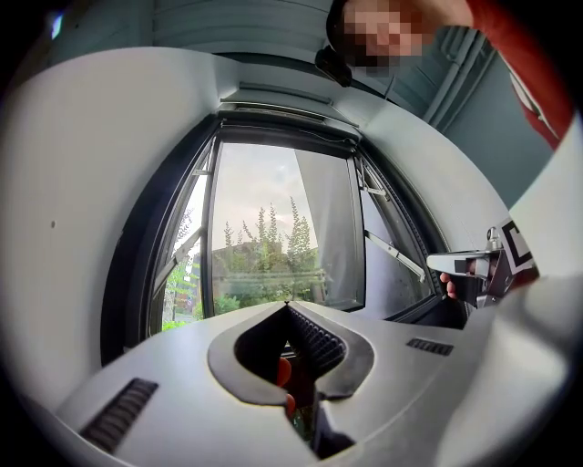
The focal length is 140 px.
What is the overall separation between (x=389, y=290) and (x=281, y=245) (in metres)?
0.51

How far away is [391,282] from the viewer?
48.8 cm

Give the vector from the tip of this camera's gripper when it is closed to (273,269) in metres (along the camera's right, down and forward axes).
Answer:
(-0.072, 0.089, 0.417)

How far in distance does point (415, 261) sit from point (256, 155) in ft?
2.46

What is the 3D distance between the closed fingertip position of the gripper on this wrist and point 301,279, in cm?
46.4

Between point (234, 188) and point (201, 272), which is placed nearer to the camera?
point (201, 272)

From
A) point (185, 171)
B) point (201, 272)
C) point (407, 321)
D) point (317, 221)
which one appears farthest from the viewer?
point (317, 221)

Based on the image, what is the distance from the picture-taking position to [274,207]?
55.9cm

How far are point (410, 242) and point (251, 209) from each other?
1.934 ft

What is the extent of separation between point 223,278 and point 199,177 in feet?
1.23

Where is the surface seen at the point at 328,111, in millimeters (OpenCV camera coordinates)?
(234, -746, 670)

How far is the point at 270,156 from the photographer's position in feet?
1.91

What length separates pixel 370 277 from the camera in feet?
1.96

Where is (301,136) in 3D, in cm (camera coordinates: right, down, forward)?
(5.0, -44.6, 55.9)

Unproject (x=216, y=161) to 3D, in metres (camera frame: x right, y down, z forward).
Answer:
(-0.303, -0.293, 0.491)

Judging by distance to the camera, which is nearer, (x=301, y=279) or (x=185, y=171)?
(x=185, y=171)

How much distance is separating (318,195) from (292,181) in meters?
0.14

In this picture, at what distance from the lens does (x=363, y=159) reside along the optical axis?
1.891 feet

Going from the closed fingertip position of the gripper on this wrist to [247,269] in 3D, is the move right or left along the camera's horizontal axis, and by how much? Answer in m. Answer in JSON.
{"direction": "left", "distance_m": 0.170}

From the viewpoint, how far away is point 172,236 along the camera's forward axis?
283 mm

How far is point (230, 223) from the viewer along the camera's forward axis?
0.51m

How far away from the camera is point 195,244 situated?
39.4cm

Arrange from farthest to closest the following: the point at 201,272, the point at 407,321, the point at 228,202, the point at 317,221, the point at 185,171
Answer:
the point at 317,221 → the point at 228,202 → the point at 201,272 → the point at 185,171 → the point at 407,321

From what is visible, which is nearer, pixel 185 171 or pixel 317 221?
pixel 185 171

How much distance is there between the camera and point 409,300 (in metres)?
0.39

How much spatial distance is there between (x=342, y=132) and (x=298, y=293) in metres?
0.79

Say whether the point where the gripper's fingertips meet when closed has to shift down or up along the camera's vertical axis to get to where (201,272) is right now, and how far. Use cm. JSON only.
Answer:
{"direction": "down", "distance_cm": 8.6}
